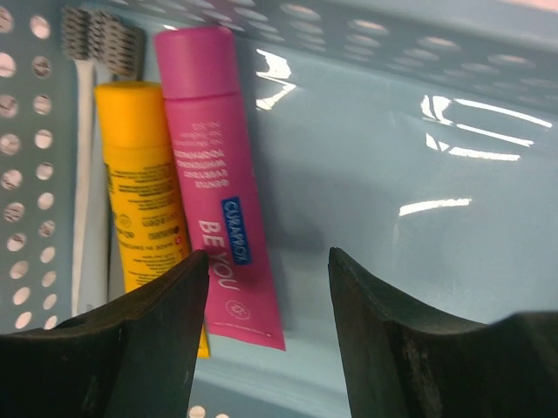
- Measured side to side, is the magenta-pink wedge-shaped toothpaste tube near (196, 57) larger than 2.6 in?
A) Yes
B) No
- B) No
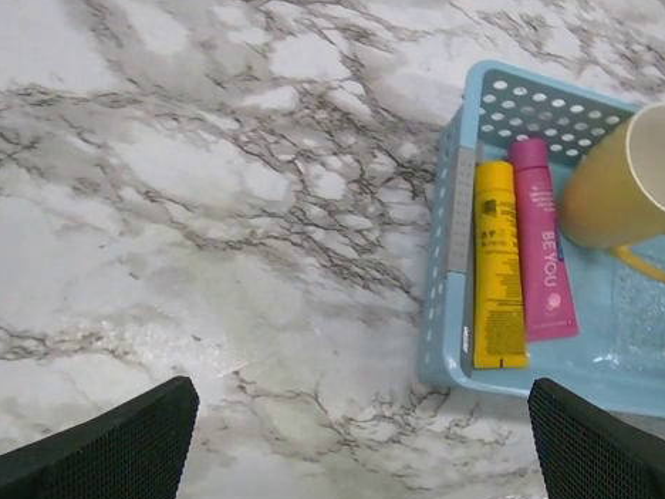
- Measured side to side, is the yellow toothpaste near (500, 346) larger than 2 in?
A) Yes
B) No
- B) No
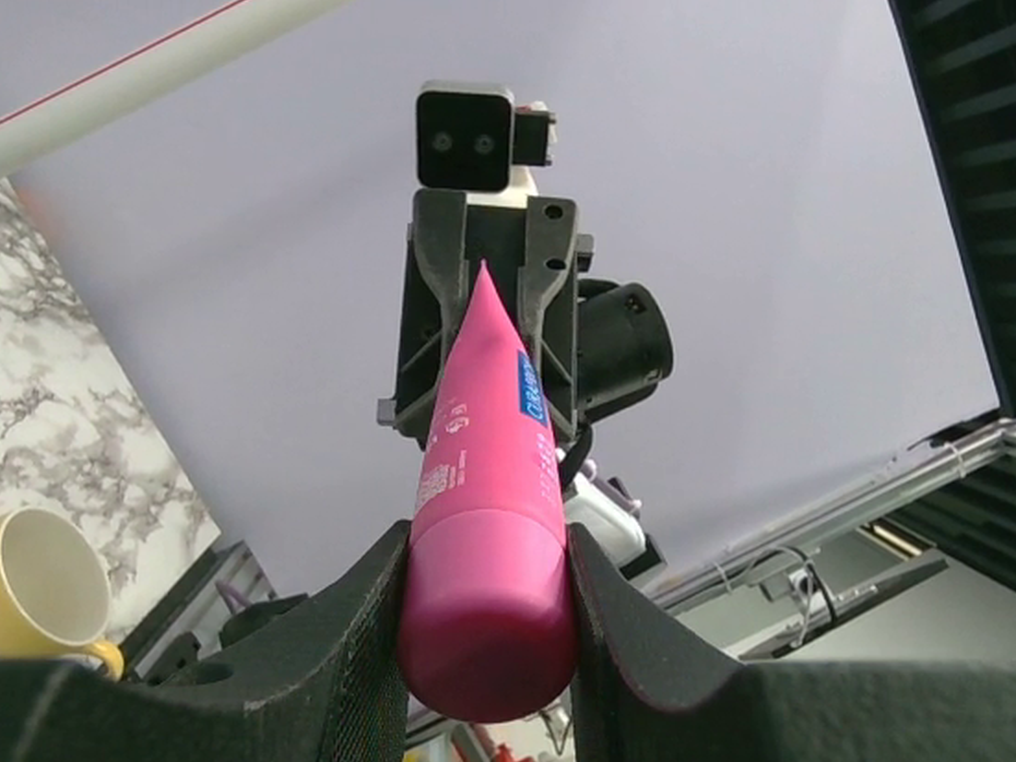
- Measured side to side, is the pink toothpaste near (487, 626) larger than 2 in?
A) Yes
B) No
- B) No
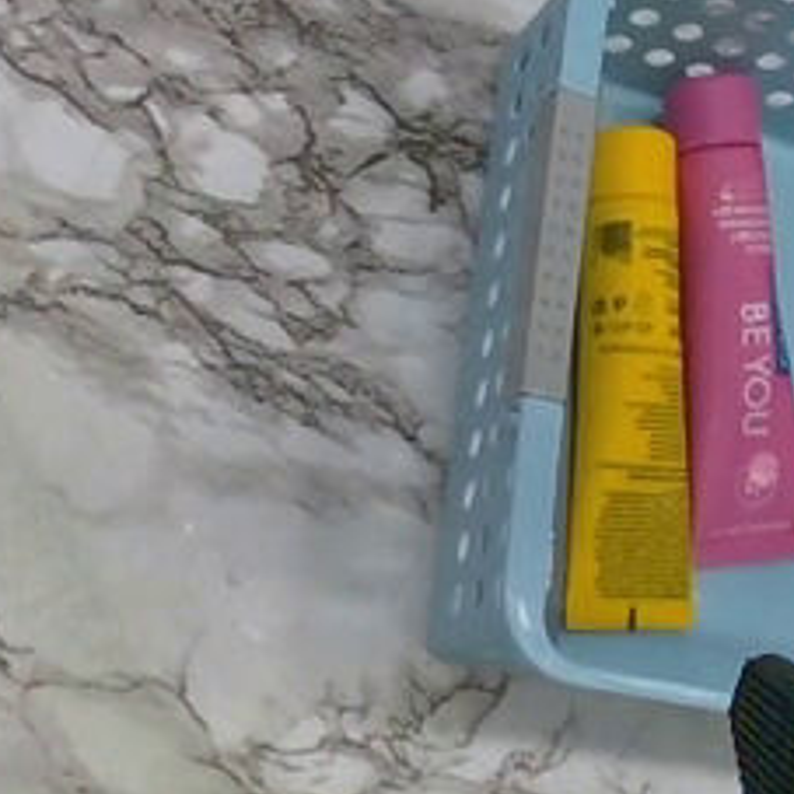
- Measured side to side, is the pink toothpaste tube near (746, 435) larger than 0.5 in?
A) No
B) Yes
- B) Yes
